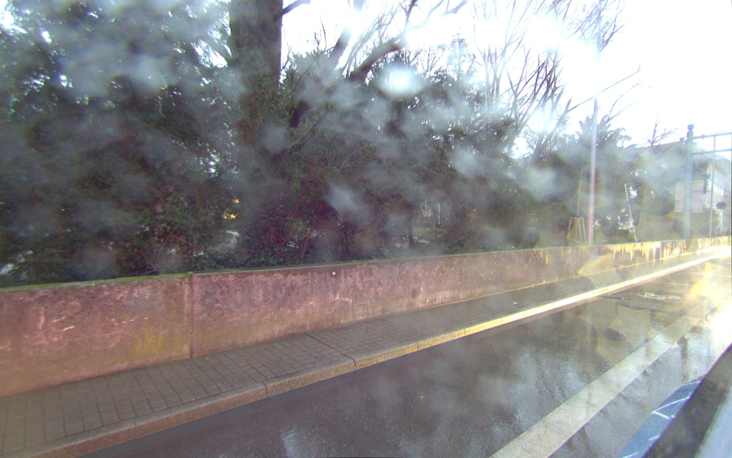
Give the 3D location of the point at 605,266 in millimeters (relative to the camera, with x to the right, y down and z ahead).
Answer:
(7565, 1234, 11726)

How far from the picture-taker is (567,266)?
9900mm

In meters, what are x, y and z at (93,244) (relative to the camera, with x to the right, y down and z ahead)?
(-3.49, 0.25, 4.94)

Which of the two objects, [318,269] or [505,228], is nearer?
[318,269]

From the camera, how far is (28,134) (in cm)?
446

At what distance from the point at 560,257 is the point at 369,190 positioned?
5.75 meters

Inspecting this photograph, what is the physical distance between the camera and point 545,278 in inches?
355

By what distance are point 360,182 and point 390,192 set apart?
0.62m

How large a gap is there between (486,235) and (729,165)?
97448mm

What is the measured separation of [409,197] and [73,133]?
555 centimetres

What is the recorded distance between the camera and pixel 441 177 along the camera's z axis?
8.35m

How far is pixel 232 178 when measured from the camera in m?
6.24

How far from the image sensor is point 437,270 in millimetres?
6359

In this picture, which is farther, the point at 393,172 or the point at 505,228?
the point at 505,228

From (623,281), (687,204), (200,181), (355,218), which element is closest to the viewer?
(200,181)

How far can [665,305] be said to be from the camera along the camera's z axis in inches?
291

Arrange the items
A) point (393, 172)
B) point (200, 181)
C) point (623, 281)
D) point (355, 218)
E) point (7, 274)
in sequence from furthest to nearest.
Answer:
point (623, 281) → point (393, 172) → point (355, 218) → point (200, 181) → point (7, 274)

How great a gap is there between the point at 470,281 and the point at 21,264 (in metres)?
6.44

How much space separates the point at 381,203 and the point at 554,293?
414 cm

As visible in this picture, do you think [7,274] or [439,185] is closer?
[7,274]

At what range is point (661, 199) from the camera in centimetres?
2857

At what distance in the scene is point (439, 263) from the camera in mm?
6396

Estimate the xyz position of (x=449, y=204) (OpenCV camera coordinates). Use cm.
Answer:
(213, -46, 914)
